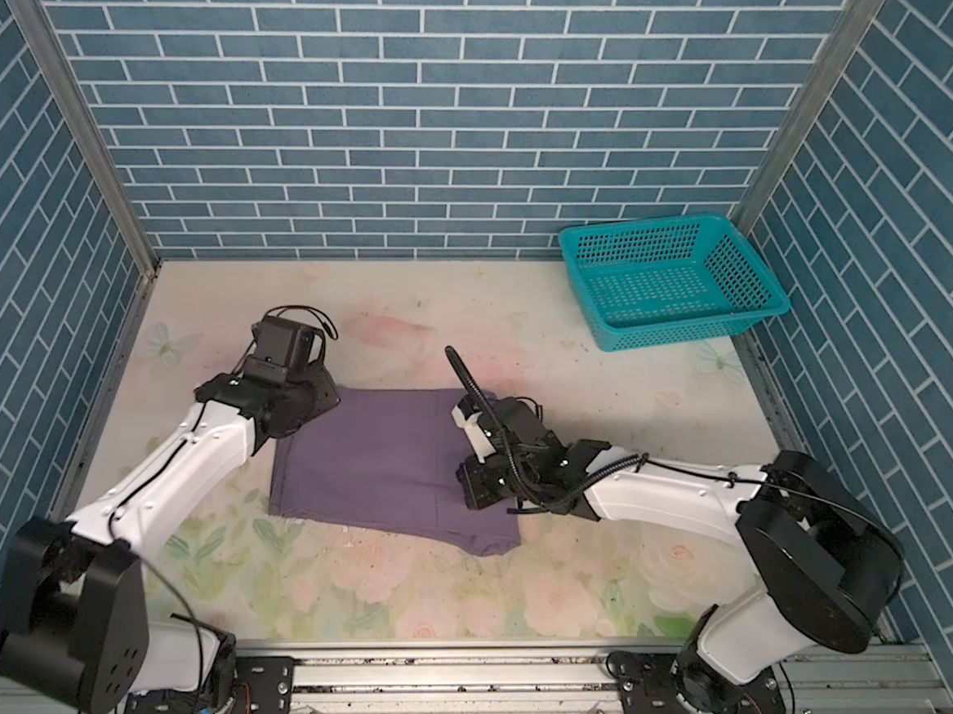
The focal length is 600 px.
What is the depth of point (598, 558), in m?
0.864
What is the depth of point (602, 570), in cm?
85.3
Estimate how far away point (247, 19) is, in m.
0.894
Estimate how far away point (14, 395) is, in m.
0.845
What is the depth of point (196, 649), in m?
0.426
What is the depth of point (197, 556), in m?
0.862
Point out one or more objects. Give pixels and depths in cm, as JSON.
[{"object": "aluminium base rail", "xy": [549, 694], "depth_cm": 76.5}]
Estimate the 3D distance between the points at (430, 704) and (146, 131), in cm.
98.0
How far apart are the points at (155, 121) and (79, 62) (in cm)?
13.5
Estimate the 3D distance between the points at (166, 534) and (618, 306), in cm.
92.2
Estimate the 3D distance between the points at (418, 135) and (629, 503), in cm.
69.9
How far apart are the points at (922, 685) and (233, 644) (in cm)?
87.4
